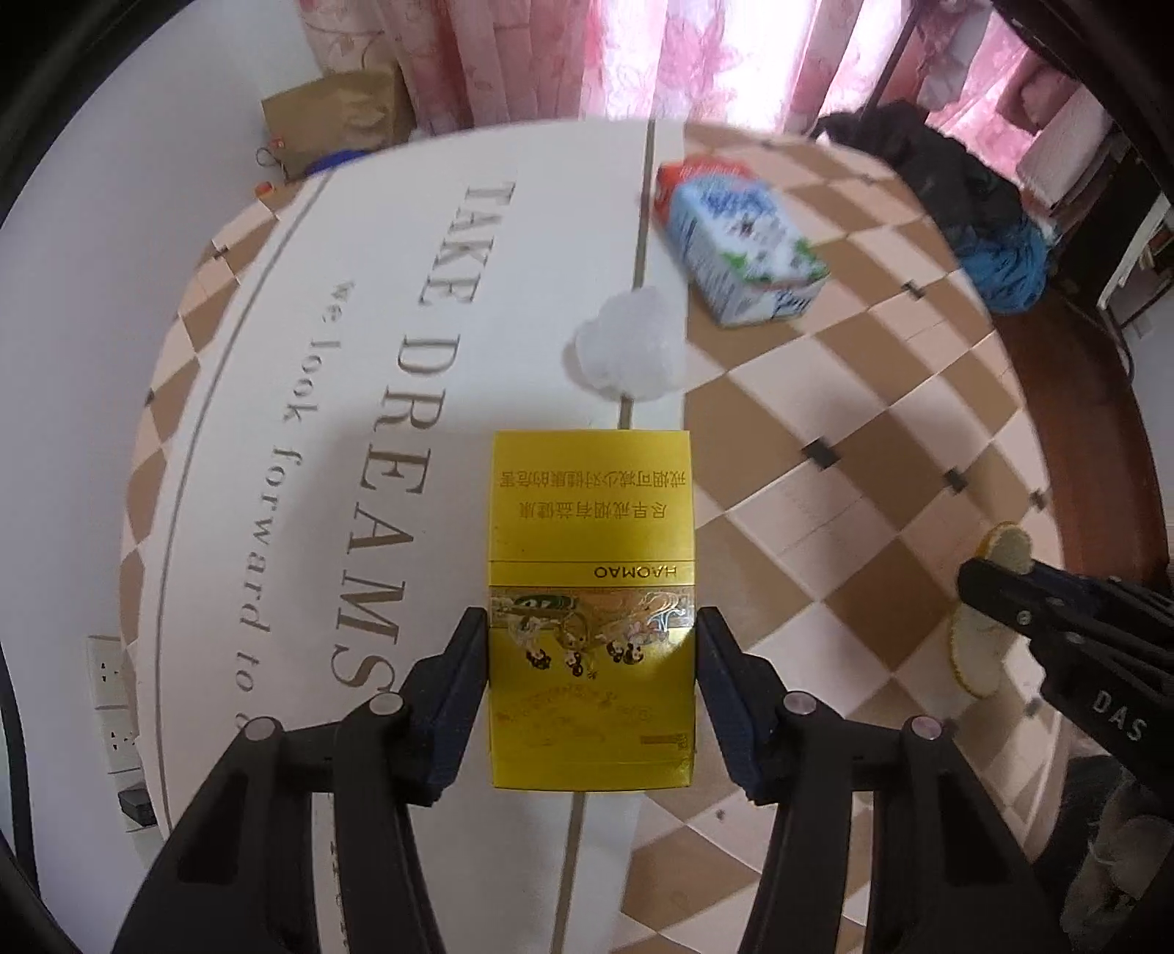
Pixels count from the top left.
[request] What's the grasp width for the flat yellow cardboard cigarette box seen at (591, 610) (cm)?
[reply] 5.1cm
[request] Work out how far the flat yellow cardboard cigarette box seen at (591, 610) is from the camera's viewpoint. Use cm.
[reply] 10.7cm
